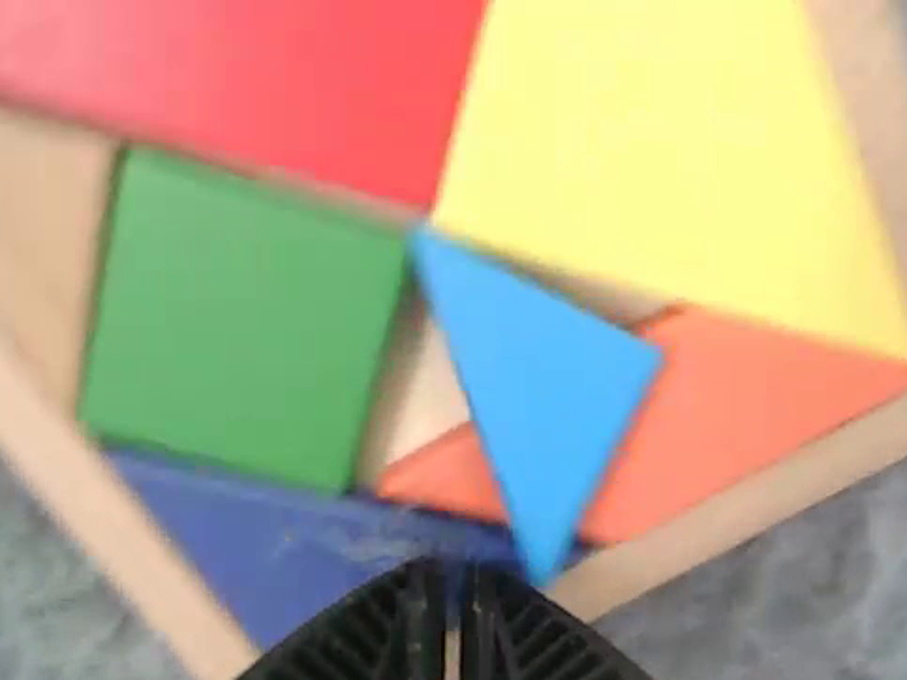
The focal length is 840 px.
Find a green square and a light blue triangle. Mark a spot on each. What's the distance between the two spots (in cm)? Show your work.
Green square: at (235, 320), depth ~ 10.5 cm
Light blue triangle: at (534, 386), depth ~ 10.8 cm
Gap across the image ~ 3.8 cm
Depth gap = 10.8 - 10.5 = 0.3 cm
Total distance = sqrt(gap across the image**2 + depth gap**2) = sqrt(3.8**2 + 0.3**2) = 3.8 cm
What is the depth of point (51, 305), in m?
0.109
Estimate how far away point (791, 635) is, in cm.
14.0
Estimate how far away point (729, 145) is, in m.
0.103
